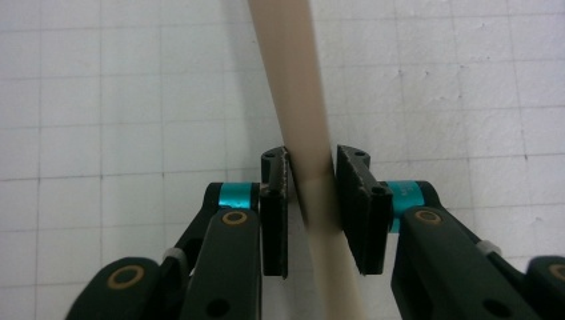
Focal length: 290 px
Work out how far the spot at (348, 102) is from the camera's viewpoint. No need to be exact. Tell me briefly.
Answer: Roughly 114 mm.
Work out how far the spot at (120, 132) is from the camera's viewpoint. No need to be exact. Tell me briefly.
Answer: Roughly 111 mm.
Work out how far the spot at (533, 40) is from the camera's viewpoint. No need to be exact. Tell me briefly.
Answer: Roughly 117 mm.
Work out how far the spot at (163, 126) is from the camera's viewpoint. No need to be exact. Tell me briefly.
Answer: Roughly 112 mm.
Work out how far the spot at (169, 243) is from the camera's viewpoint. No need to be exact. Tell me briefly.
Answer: Roughly 108 mm.
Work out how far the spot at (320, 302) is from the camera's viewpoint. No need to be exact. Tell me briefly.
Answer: Roughly 103 mm.
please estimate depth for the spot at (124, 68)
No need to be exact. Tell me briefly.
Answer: 113 mm.
